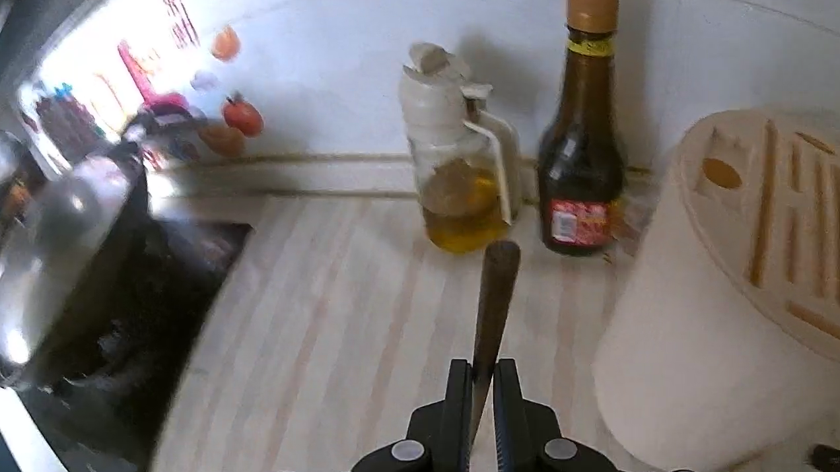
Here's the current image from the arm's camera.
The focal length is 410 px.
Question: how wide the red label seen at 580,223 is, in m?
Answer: The estimated width of the red label seen at 580,223 is 0.049 metres.

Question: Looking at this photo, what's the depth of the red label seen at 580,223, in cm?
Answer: The range from the camera to the red label seen at 580,223 is 32.0 centimetres.

